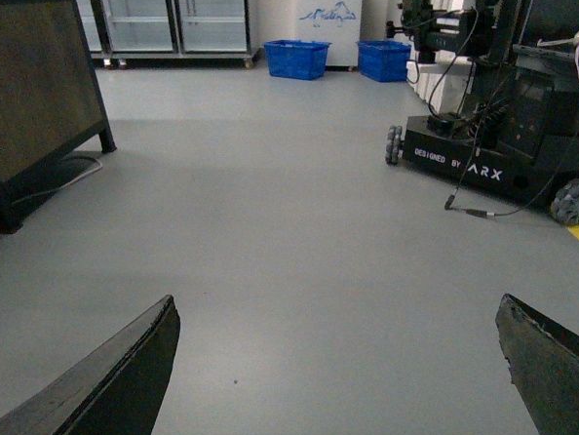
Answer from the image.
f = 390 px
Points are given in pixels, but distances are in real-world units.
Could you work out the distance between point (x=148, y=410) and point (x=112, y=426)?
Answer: 1.6 cm.
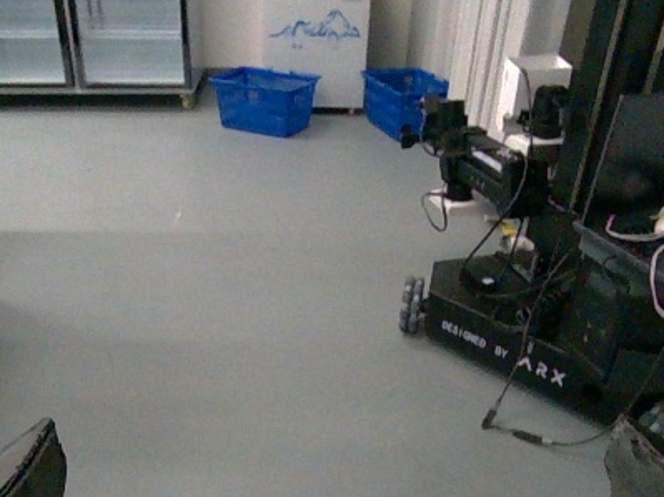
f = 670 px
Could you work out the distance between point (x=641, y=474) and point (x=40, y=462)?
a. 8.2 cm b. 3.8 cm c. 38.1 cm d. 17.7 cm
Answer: a
